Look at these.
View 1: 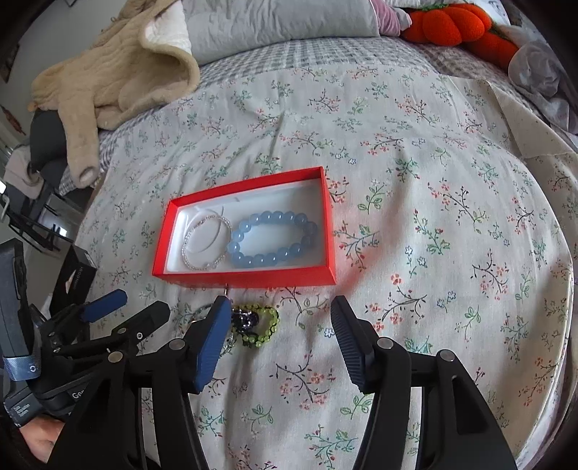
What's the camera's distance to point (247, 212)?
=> Maybe 22.3 cm.
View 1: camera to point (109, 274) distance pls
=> 29.4 cm or so.
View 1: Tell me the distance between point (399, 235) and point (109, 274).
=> About 42.7 cm, straight-line.
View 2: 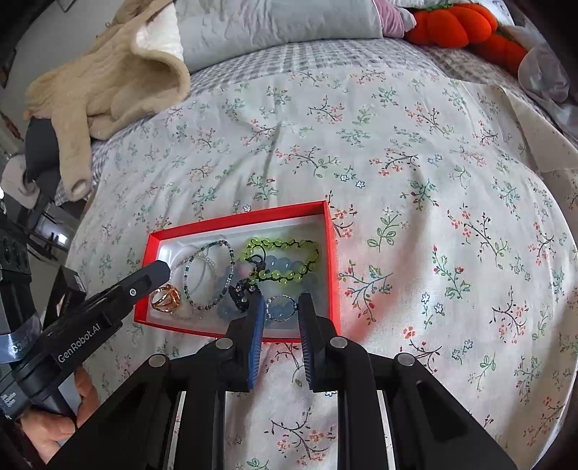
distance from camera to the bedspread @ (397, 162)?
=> Looks like 21.7 cm.
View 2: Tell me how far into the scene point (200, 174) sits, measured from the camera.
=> Somewhere near 30.9 cm.
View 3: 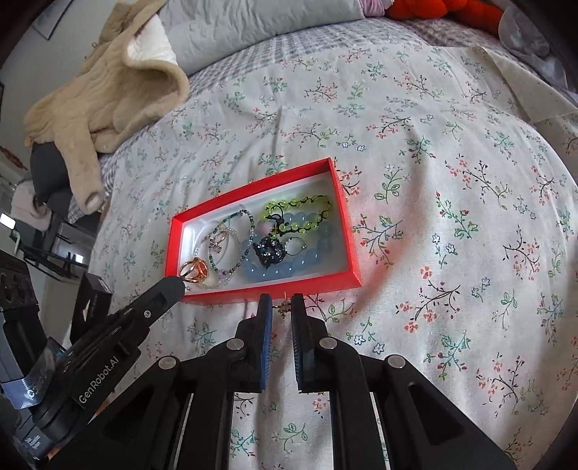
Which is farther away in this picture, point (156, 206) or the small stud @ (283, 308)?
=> My answer is point (156, 206).
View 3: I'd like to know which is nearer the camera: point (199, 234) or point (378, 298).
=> Point (378, 298) is closest.
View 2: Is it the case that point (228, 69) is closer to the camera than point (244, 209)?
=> No
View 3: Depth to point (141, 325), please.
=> It's roughly 10.4 cm from the lens.
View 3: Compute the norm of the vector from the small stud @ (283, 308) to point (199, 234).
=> Estimated: 12.0 cm.
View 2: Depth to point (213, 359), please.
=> Around 6.8 cm.
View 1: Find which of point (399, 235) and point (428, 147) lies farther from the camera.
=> Point (428, 147).
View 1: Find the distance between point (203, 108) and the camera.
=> Roughly 38.5 cm.
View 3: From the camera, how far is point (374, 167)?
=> Roughly 21.1 cm.
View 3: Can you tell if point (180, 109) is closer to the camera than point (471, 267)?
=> No
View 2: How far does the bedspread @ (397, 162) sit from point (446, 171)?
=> Roughly 6.2 cm.
